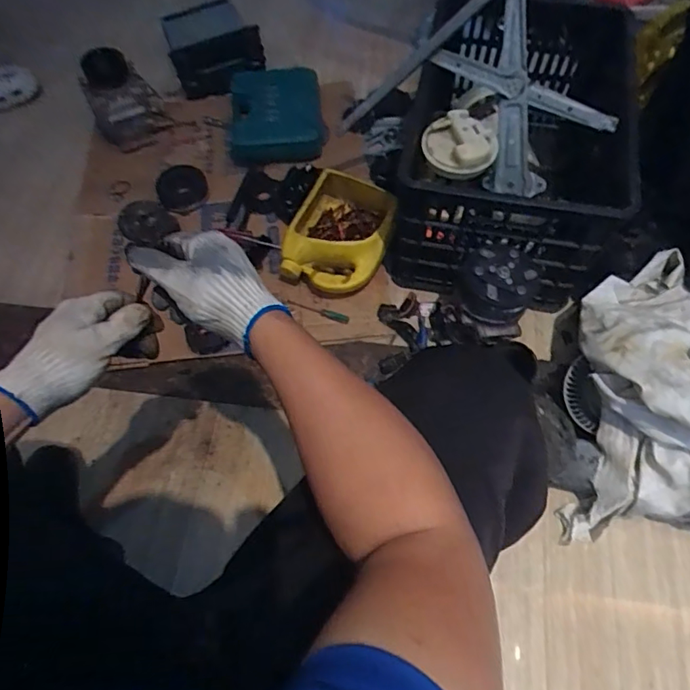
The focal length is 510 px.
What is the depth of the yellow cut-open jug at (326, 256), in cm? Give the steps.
Opposite edges: (359, 179), (317, 291)
True size ≈ 21.9 cm
Size in pixels = √((359 - 317)² + (291 - 179)²) = 120 px
Distance from the camera = focal length × true size / size in pixels = 510 × 21.9 / 120 = 93.1 cm
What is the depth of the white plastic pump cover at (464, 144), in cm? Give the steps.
Opposite edges: (420, 144), (498, 144)
True size ≈ 12.3 cm
Size in pixels = 498 - 420 = 78 px
Distance from the camera = focal length × true size / size in pixels = 510 × 12.3 / 78 = 80.4 cm
